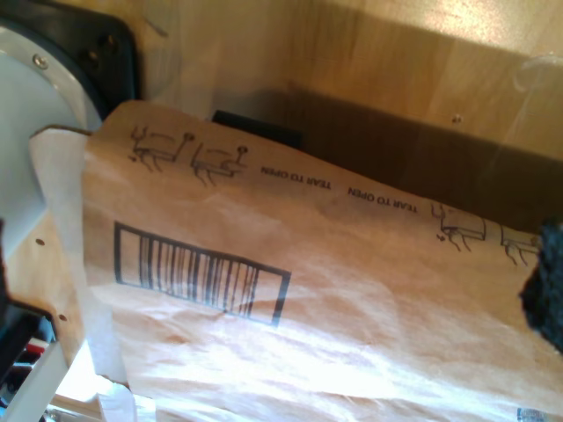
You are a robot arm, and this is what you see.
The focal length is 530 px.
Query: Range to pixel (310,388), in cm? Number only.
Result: 29.3
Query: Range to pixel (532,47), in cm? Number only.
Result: 23.3
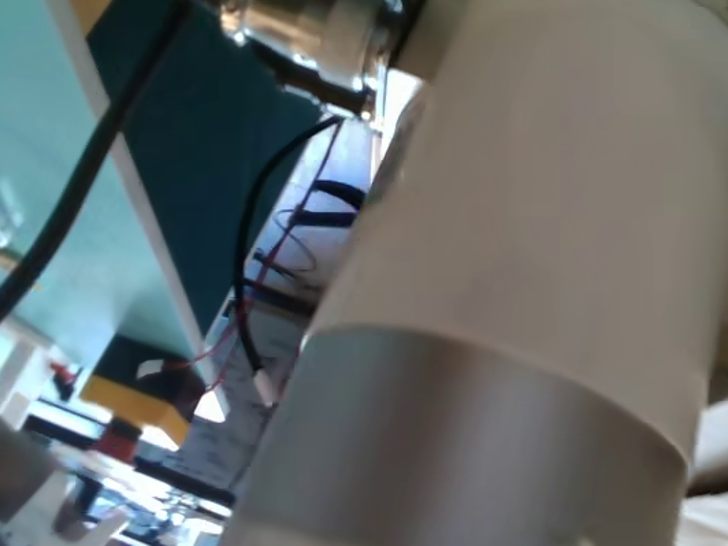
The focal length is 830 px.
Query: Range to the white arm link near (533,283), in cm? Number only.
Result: 16.0
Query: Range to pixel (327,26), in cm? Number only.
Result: 22.3
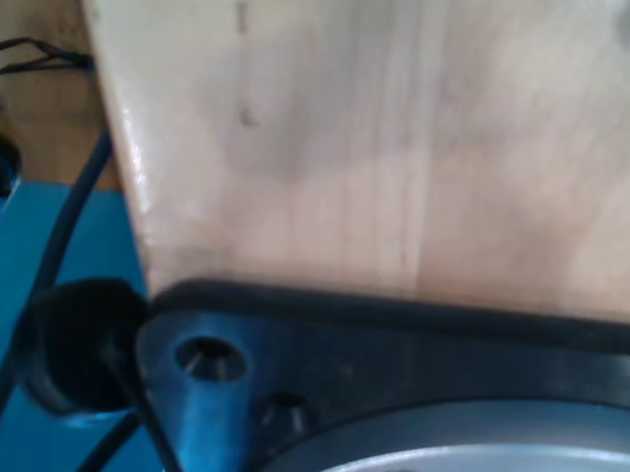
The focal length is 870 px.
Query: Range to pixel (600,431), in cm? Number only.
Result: 12.8
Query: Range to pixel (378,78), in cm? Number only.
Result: 11.0
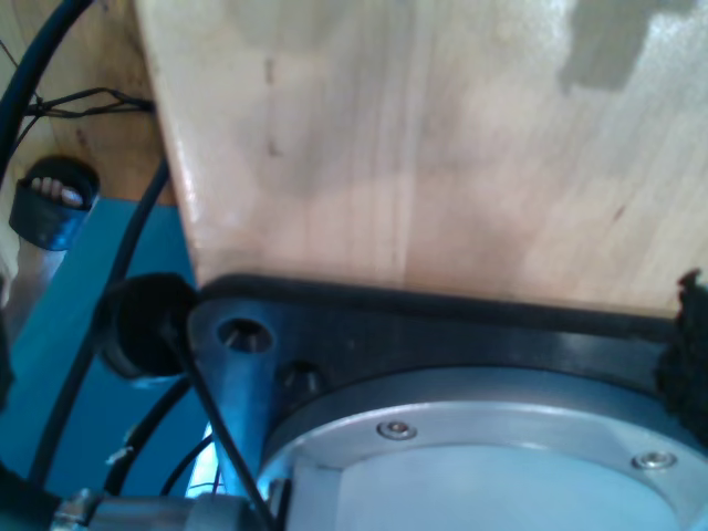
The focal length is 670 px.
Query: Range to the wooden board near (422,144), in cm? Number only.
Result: 11.1
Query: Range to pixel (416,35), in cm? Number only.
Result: 9.8
